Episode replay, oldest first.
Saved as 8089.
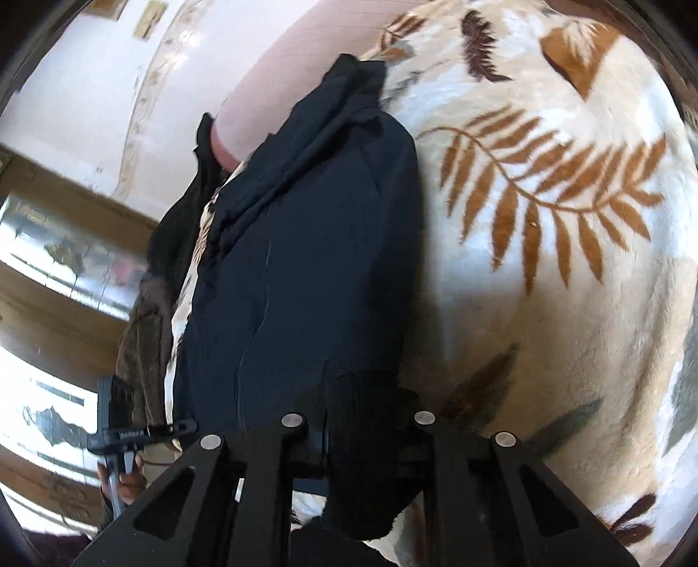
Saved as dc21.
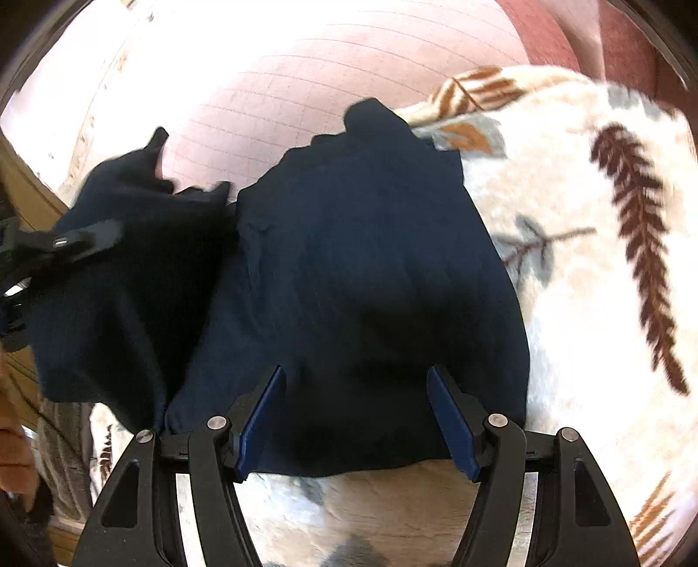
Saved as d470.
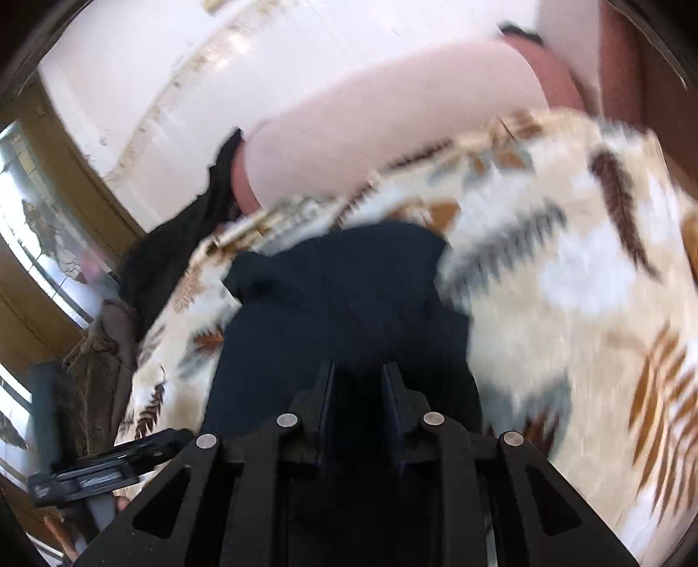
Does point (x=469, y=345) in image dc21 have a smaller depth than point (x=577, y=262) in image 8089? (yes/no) No
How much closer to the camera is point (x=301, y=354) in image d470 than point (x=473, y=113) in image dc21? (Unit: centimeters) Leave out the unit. 3.3
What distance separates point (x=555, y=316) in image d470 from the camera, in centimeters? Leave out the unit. 15.6
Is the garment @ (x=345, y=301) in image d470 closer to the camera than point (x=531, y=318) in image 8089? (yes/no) No
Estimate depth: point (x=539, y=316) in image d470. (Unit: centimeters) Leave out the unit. 16.4
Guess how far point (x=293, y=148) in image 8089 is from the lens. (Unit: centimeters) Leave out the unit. 30.9
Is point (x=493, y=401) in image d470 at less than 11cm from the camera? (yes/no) No
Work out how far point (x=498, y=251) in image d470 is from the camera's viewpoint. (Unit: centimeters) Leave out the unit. 22.3
